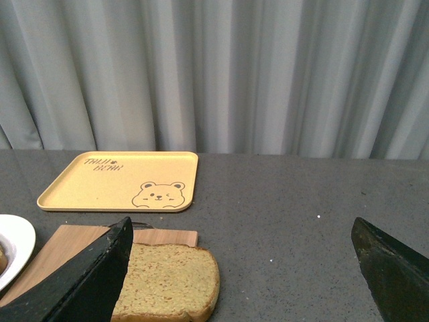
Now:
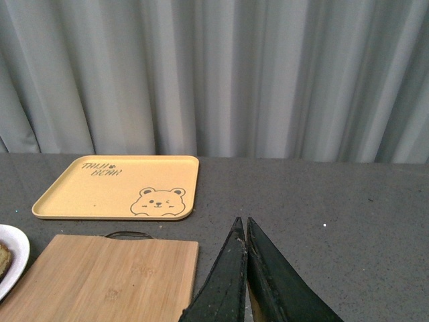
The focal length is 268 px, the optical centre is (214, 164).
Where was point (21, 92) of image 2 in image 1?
[26, 90]
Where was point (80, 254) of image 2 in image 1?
[84, 243]
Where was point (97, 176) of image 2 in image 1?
[99, 171]
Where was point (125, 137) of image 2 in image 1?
[126, 134]
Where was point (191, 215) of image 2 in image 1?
[190, 207]
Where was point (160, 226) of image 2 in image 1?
[160, 217]
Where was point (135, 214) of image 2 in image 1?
[137, 206]
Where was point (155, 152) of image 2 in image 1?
[155, 148]
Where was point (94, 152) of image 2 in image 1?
[96, 148]
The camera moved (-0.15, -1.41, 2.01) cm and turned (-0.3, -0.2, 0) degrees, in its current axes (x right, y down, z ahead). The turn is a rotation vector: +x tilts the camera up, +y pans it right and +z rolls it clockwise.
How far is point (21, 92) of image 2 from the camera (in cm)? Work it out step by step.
Same point in image 1: (26, 90)
Lens distortion: small
Without the rotation = (26, 90) rotated by (0.3, 0.2, 0) degrees = (27, 89)
Shift in x = 27 − 21 = 6 px, too small to triangulate
Depth by eye ≈ 64.8 cm
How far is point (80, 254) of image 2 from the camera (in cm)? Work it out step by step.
Same point in image 1: (84, 243)
Lens distortion: small
Without the rotation = (84, 243) rotated by (0.3, 0.2, 0) degrees = (85, 241)
Shift in y = 241 − 254 = -13 px
Pixels from centre = 241 − 164 = 77 px
Depth = (focal length × move down − pixels from centre × move ahead) ÷ shift = (268 × (-1.41) − 77 × 2.01) ÷ (-13) = (-377.88 − 154.77) ÷ (-13) = -532.65 ÷ (-13) = 41.0 cm
